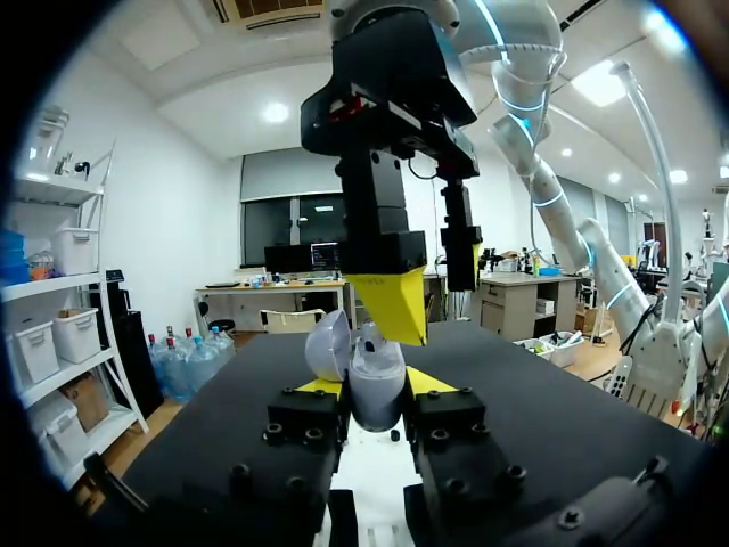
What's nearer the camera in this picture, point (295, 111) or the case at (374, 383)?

The case at (374, 383) is in front.

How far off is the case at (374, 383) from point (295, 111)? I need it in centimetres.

About 258.9 centimetres apart.

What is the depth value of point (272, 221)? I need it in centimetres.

I'd estimate 285.5 centimetres.

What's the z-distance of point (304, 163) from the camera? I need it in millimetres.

Roughly 2785 millimetres from the viewpoint.

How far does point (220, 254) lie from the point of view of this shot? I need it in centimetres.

Depth: 265.2 centimetres.

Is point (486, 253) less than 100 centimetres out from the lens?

no

